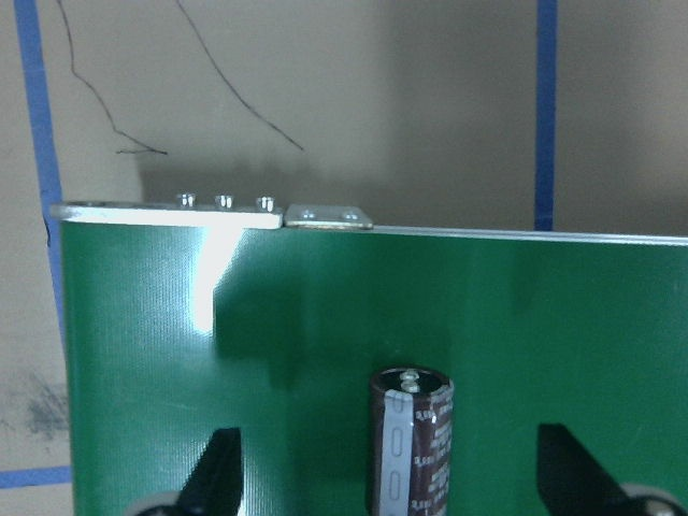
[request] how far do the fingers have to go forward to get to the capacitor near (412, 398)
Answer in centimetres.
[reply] 0.9 cm
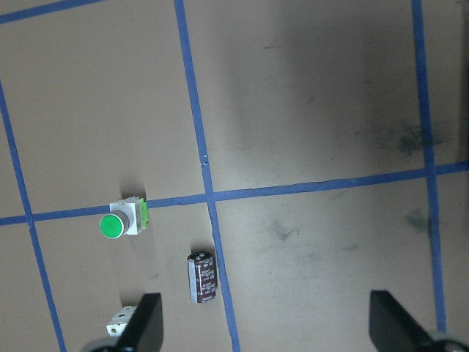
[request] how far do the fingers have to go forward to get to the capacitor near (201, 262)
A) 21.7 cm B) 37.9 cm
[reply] A
